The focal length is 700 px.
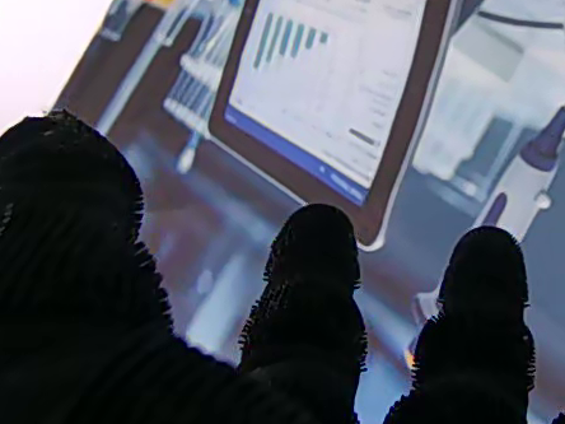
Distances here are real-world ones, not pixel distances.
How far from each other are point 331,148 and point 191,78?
0.313m

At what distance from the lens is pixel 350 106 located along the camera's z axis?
0.802 meters

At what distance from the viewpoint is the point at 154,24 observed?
3.728ft

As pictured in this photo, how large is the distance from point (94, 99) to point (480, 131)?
73.0 cm

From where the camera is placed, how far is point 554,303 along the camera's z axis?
574 mm

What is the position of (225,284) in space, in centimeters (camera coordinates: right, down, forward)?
(-6.1, 8.3, 88.5)

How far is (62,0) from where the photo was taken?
1537 millimetres

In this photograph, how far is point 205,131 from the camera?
38.53 inches

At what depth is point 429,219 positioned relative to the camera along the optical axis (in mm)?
688

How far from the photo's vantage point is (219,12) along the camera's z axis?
102.6cm

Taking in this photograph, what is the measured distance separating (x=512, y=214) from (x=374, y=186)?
17.4 centimetres

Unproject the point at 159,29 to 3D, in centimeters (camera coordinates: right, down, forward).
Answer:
(-18.7, -28.8, 112.8)

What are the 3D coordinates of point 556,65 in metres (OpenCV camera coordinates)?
(0.259, -0.138, 0.617)

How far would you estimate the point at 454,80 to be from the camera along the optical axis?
0.701 metres

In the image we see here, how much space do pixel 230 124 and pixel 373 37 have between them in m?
0.241

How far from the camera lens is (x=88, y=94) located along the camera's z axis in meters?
1.218
